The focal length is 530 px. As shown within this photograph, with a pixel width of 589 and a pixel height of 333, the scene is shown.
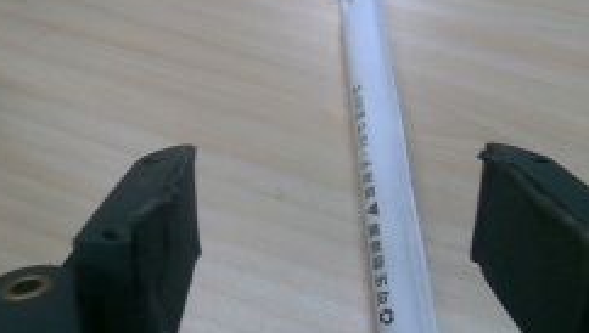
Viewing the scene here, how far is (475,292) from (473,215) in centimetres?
2.9

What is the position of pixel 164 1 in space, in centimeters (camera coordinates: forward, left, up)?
(24.1, 6.0, 7.7)

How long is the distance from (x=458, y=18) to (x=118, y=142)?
0.160m

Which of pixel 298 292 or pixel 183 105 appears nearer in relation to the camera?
pixel 298 292

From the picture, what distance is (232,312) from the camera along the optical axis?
0.174 m

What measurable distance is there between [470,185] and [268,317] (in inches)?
3.49

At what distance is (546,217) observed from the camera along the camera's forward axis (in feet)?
0.260

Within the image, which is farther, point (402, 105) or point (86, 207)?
point (402, 105)

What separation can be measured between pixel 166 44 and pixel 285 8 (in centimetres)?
5.7

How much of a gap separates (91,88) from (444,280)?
156mm

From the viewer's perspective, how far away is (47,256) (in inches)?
7.11

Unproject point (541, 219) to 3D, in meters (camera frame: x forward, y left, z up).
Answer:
(0.081, -0.037, -0.008)

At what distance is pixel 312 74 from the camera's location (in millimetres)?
223

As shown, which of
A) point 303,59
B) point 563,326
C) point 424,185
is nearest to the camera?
point 563,326

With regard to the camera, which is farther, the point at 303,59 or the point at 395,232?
the point at 303,59

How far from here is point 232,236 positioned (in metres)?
0.186

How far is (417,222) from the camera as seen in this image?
180 millimetres

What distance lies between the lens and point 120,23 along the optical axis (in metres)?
0.234

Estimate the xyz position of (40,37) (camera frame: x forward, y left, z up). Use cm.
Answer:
(22.9, 11.2, 5.7)

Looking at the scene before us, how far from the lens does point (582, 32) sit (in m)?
0.239

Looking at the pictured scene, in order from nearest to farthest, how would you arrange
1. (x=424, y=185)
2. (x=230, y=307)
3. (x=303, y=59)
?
(x=230, y=307), (x=424, y=185), (x=303, y=59)

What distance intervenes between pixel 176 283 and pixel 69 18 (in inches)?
7.49

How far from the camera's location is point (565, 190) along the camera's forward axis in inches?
3.21
